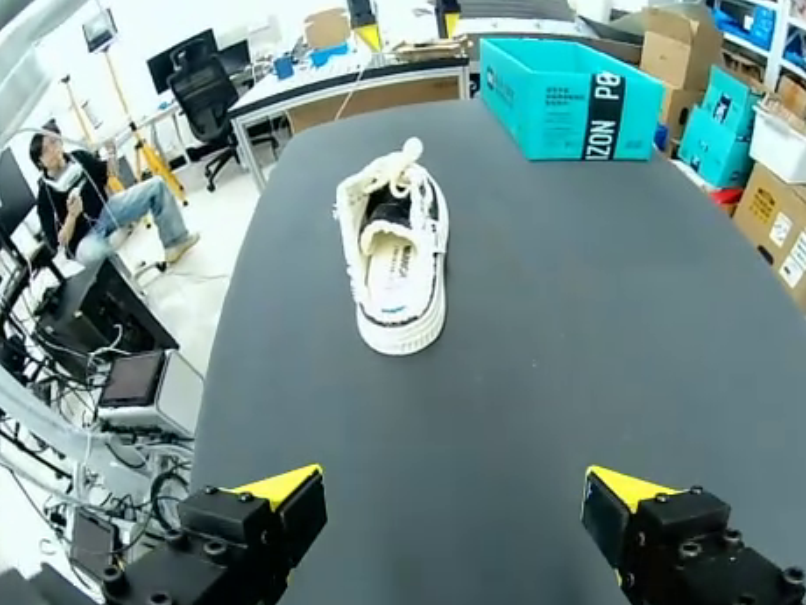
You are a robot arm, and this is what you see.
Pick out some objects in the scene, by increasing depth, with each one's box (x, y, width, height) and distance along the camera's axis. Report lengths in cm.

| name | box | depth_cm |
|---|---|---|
| white shoe | [335, 139, 114, 217] | 33.3 |
| teal cardboard box | [480, 39, 184, 122] | 42.5 |
| white desk | [230, 54, 240, 137] | 107.8 |
| teal cardboard box | [678, 107, 74, 81] | 121.0 |
| brown cardboard box | [287, 77, 172, 56] | 122.5 |
| brown cardboard box | [659, 88, 45, 52] | 142.3 |
| black office chair | [168, 42, 70, 149] | 169.2 |

